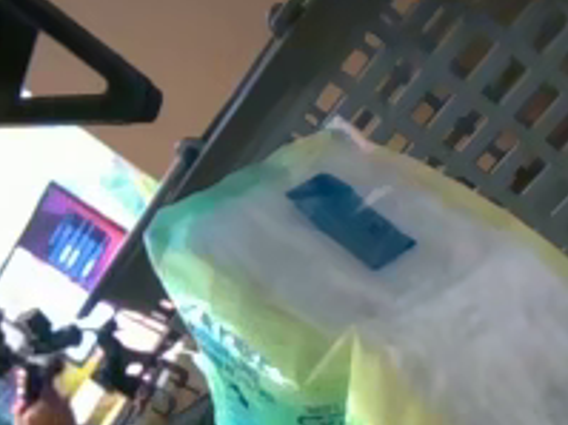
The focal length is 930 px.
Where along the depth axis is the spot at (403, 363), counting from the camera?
About 8 centimeters
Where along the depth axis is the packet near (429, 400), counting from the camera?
About 8 centimeters
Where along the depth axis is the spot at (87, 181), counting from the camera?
About 277 centimeters
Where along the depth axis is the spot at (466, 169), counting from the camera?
About 53 centimeters
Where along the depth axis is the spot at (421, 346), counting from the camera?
About 8 centimeters
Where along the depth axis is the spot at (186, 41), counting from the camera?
About 99 centimeters
